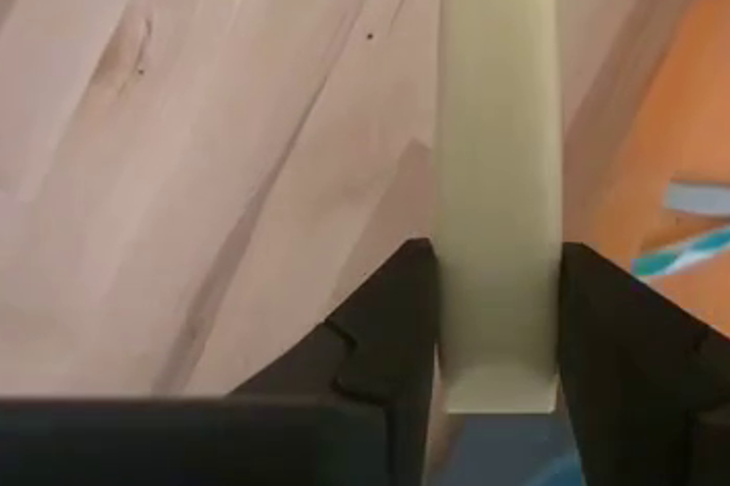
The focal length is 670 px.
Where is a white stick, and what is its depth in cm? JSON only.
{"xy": [497, 141], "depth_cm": 9.6}
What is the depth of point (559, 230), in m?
0.10
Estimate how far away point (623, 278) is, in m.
0.09
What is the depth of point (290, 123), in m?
0.31
